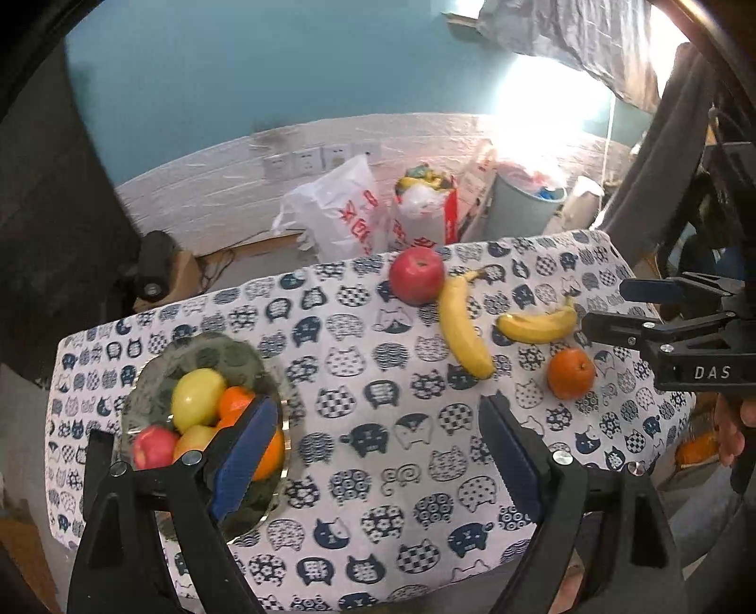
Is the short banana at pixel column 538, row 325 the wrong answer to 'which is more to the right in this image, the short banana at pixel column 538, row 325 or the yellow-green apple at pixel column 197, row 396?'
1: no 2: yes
1
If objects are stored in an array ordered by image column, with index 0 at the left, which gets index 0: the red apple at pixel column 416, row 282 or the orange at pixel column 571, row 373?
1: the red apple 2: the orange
1
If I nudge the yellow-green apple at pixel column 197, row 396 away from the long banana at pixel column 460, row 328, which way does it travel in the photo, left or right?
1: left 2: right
1
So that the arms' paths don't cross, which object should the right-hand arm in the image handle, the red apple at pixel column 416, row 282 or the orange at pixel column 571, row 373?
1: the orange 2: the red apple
1
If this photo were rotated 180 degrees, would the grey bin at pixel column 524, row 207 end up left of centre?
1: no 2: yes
2
